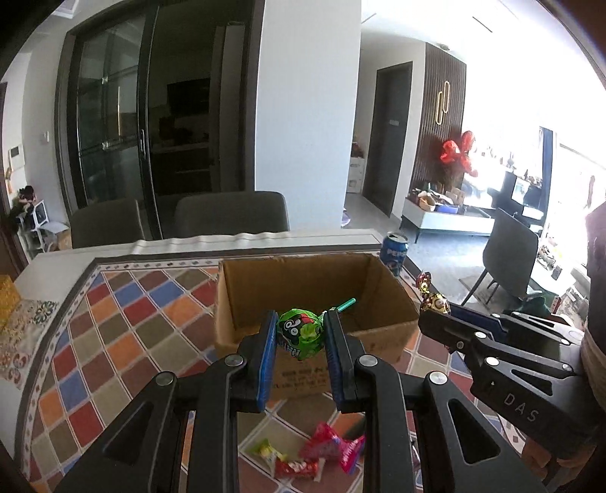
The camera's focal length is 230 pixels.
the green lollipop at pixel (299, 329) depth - 11 cm
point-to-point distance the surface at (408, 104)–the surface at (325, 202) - 198 cm
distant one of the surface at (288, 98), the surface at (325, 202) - the surface at (325, 202)
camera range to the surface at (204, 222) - 69 cm
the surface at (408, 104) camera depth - 215 cm
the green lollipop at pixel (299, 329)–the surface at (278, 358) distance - 13 cm
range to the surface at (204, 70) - 221 cm
